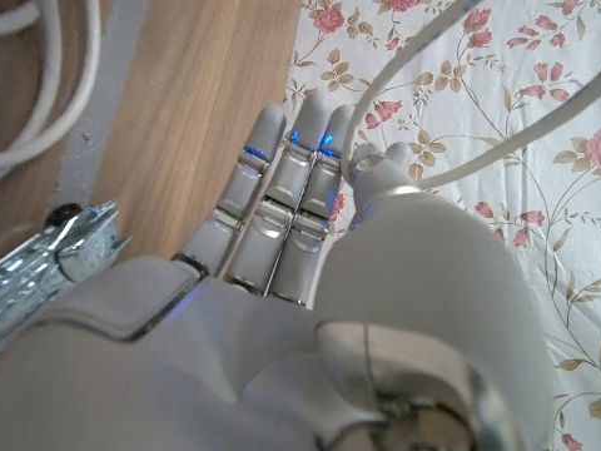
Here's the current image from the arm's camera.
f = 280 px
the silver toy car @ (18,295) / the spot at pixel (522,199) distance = 0.473 m
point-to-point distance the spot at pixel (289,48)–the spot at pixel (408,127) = 0.216 m
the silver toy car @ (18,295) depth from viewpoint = 0.106 m
